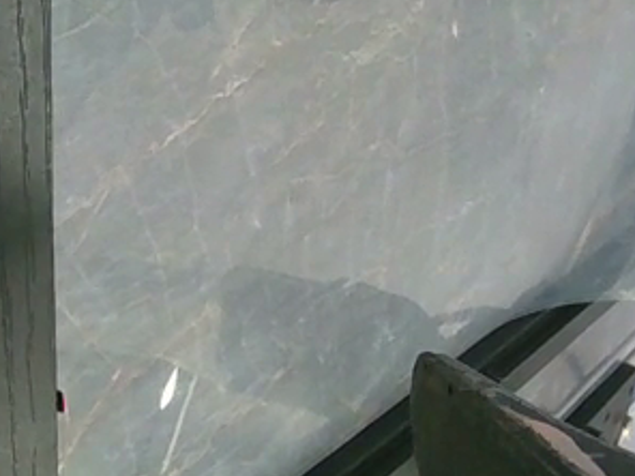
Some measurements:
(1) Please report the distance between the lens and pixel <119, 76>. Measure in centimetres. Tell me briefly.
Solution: About 16.7 cm from the camera.
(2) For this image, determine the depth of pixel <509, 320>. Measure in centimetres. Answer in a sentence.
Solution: I'd estimate 39.6 cm.
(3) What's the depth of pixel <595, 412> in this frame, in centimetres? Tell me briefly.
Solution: Depth: 54.6 cm.
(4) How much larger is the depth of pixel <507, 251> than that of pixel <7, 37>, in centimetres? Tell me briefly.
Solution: Looks like 23.5 cm.
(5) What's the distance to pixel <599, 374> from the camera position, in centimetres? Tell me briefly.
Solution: Roughly 56.1 cm.
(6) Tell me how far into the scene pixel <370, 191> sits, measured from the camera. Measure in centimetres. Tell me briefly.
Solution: Depth: 26.1 cm.
